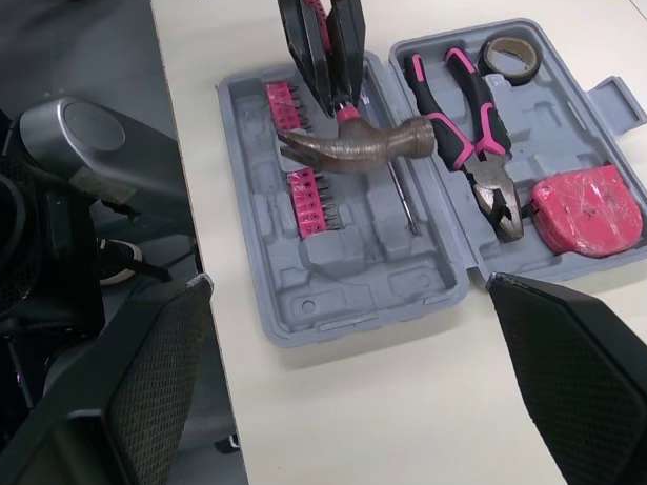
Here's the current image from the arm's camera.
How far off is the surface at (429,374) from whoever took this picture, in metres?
I'd estimate 0.23 m.
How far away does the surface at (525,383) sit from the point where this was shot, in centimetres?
The camera is 9 cm from the surface at (525,383).
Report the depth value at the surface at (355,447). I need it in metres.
Approximately 0.22 m.
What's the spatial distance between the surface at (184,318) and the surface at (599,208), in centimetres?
26 cm or so.
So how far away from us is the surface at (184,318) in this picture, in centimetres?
8 cm.
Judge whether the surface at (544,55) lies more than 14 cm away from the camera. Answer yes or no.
Yes
